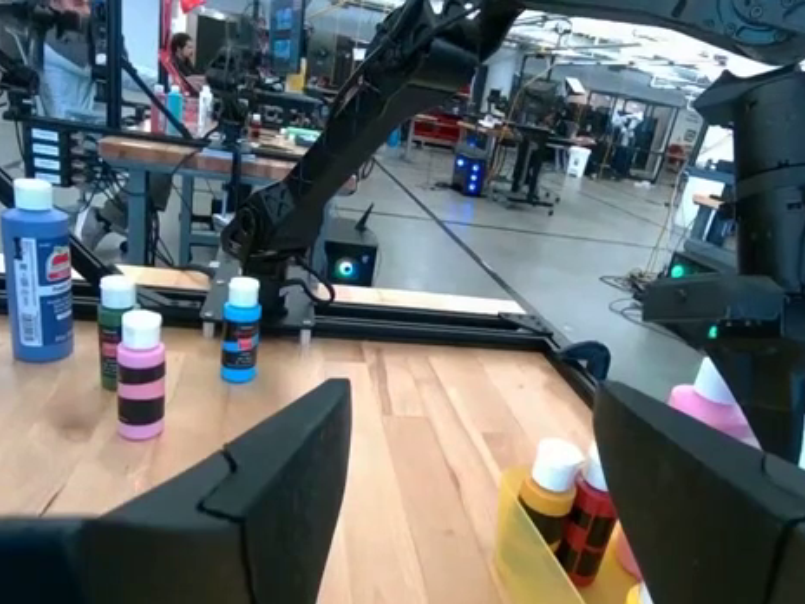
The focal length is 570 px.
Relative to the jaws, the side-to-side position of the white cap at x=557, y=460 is 7 centimetres to the right.
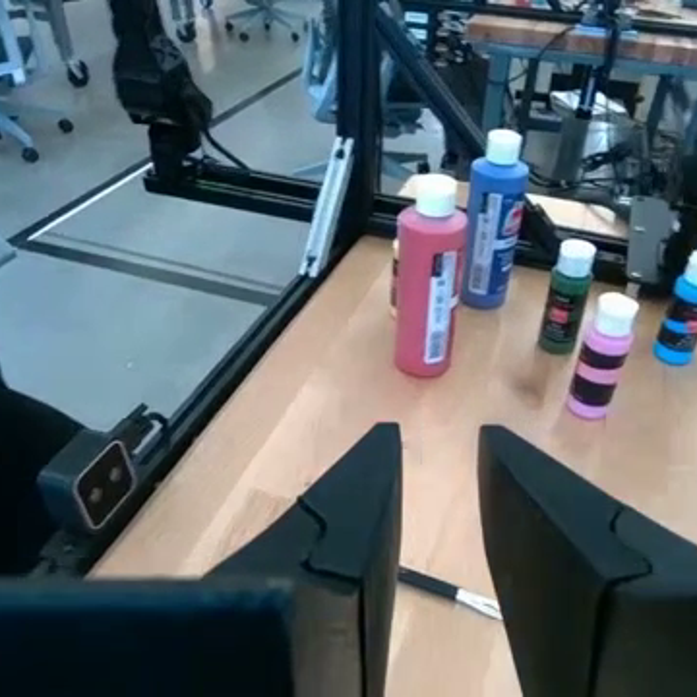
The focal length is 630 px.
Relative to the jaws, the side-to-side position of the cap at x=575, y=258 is 14 centimetres to the right.
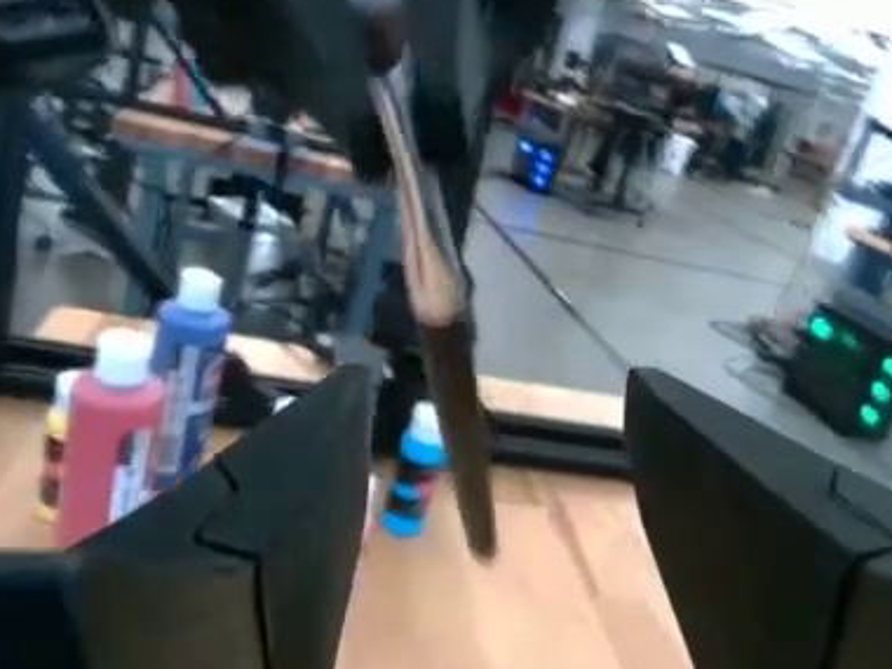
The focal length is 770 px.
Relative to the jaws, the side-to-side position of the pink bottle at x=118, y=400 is 18 centimetres to the left.
